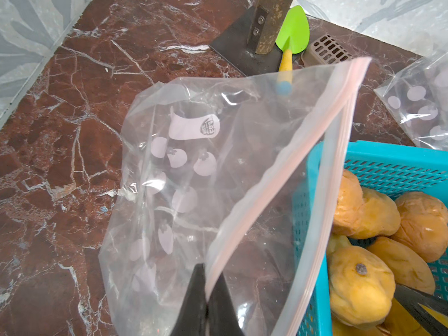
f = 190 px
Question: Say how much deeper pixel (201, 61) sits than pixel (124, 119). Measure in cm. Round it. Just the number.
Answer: 6

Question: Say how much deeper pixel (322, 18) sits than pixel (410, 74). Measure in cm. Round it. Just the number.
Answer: 8

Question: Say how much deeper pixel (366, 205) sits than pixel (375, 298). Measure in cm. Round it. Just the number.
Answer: 10

